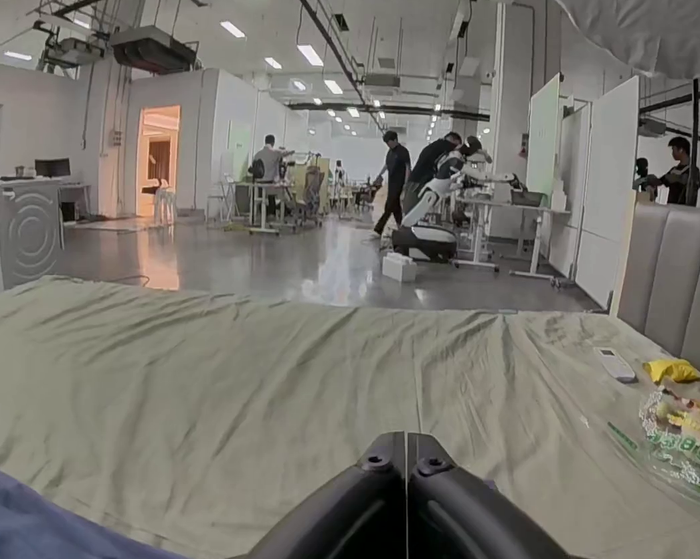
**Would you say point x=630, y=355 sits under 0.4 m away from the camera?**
no

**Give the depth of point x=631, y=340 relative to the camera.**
0.738 m

